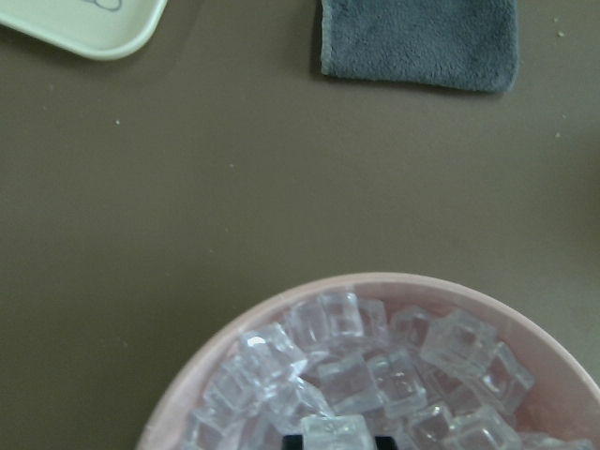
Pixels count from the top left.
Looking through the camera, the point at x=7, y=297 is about 25.8 centimeters away.
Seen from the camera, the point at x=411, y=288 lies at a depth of 18.0 centimeters.
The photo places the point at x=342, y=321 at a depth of 19.1 centimeters.
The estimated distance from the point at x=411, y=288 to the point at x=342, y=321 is 3.4 centimeters.
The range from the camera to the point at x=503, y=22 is 26.8 centimeters.
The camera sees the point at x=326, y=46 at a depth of 26.4 centimeters.
